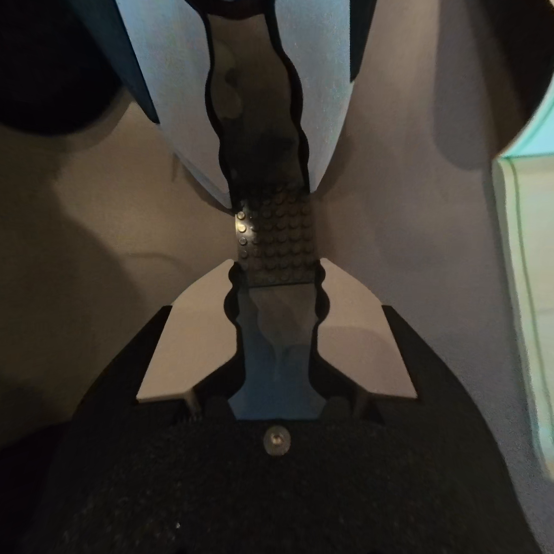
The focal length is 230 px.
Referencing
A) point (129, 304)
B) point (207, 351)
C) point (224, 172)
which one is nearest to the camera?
point (207, 351)

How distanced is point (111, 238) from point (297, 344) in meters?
0.135

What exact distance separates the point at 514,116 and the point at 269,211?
0.587 feet

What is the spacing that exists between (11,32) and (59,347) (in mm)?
186

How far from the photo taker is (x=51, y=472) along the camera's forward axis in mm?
48

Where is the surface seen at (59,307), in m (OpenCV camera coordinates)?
(-0.134, 0.019, 0.143)

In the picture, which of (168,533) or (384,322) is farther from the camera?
(384,322)

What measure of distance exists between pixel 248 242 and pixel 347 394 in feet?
0.346

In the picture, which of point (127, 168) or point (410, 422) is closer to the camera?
point (410, 422)

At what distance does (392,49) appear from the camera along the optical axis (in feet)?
0.521

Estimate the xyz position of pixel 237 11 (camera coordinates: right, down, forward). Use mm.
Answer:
(-18, -119, 104)

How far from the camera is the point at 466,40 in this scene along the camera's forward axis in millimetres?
160

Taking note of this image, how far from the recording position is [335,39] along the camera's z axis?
0.087 metres

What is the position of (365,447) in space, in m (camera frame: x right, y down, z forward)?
(0.018, 0.036, 0.048)

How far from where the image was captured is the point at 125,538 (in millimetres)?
38

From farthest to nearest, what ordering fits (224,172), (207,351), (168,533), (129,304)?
1. (129,304)
2. (224,172)
3. (207,351)
4. (168,533)

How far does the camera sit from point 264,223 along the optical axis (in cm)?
14.7

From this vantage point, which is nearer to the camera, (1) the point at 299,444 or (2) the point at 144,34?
(1) the point at 299,444

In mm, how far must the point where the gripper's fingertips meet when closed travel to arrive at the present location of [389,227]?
77

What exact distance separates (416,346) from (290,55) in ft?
0.377

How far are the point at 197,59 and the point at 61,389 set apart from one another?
187 millimetres

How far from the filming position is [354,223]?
0.151 meters

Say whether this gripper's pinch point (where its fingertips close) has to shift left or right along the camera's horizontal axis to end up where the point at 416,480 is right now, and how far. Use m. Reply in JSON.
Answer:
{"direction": "right", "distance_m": 0.026}

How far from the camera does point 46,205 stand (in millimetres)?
147

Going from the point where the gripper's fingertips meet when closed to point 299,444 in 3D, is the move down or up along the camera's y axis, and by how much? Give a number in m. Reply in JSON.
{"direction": "down", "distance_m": 0.044}

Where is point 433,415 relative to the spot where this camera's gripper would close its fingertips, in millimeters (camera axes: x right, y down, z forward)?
(38, 43, -87)

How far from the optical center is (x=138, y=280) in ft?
0.478
